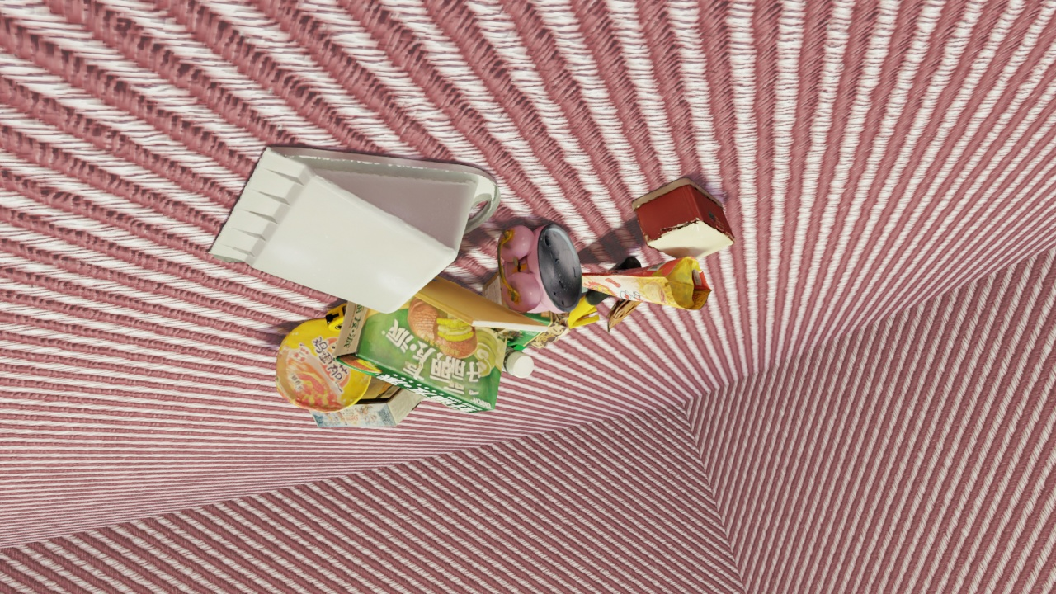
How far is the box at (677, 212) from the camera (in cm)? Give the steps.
Opposite edges: (643, 236), (721, 204)
Actual span ≈ 11.5 cm
Apparent span = sqrt((721 - 643)^2 + (236 - 204)^2) = 84 px
Focal length ≈ 760 px
Distance = focal length * actual span / apparent span = 760 * 11.5 / 84 = 104.0 cm
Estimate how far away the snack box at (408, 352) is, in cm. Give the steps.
Opposite edges: (342, 325), (500, 378)
Actual span ≈ 22.8 cm
Apparent span = sqrt((500 - 342)^2 + (378 - 325)^2) = 167 px
Distance = focal length * actual span / apparent span = 760 * 22.8 / 167 = 103.8 cm
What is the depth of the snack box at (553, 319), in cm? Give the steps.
Opposite edges: (484, 285), (567, 332)
Actual span ≈ 14.4 cm
Apparent span = sqrt((567 - 484)^2 + (332 - 285)^2) = 95 px
Distance = focal length * actual span / apparent span = 760 * 14.4 / 95 = 115.2 cm
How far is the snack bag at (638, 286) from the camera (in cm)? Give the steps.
Opposite edges: (583, 273), (710, 293)
Actual span ≈ 18.9 cm
Apparent span = sqrt((710 - 583)^2 + (293 - 273)^2) = 129 px
Distance = focal length * actual span / apparent span = 760 * 18.9 / 129 = 111.3 cm
